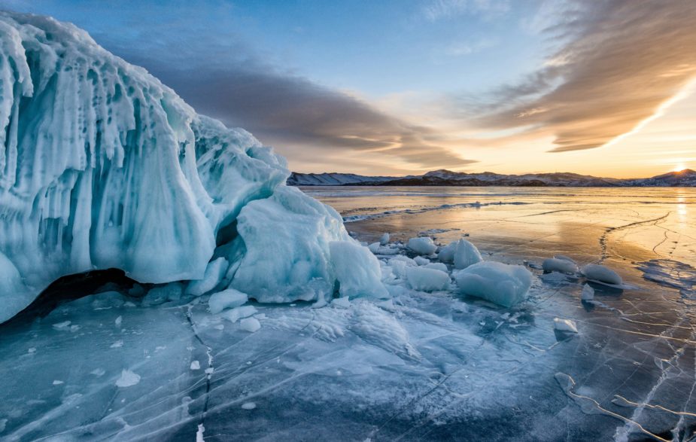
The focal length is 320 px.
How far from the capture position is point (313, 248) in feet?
14.1

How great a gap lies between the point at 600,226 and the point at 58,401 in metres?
14.3

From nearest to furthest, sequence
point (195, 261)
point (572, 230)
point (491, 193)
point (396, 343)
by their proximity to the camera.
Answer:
point (396, 343)
point (195, 261)
point (572, 230)
point (491, 193)

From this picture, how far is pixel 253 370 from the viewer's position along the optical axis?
251 centimetres

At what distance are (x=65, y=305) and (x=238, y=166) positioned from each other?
108 inches

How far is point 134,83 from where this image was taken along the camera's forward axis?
12.0 ft

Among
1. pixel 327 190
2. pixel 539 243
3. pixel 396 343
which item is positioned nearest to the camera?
pixel 396 343

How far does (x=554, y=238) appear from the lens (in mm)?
8969

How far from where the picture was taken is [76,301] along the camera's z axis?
3.67m

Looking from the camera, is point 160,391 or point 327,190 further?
point 327,190

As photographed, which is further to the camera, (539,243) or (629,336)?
(539,243)

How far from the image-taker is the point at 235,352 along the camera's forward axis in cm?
277

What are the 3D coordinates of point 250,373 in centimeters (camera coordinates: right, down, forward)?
(-74, 116, 246)

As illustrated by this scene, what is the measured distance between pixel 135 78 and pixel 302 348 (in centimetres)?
347

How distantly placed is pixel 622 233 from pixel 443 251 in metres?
7.09

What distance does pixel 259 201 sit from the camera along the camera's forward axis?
4.86m

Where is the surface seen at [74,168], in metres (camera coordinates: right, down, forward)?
(-2.75, -0.53, 3.25)

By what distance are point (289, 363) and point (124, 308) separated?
7.46 feet

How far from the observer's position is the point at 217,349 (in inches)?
110

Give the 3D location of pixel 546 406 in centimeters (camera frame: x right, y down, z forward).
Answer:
(130, 121, 212)

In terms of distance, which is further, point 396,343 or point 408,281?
point 408,281

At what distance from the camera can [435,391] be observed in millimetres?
2277

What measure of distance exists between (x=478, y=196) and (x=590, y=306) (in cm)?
3109
